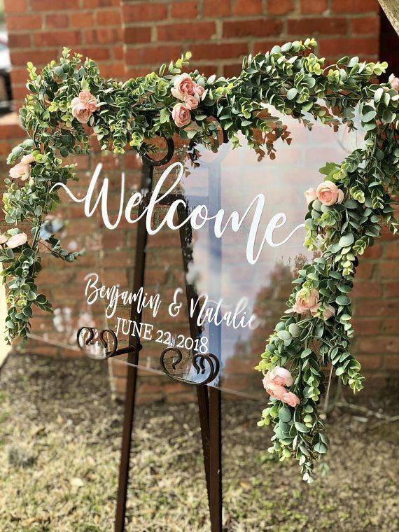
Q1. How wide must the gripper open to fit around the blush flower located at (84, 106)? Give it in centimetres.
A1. 6 cm.

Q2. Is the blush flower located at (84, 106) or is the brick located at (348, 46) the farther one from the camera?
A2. The brick.

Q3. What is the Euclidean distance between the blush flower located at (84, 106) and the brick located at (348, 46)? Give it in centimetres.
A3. 97 cm.

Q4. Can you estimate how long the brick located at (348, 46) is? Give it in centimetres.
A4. 17 cm.

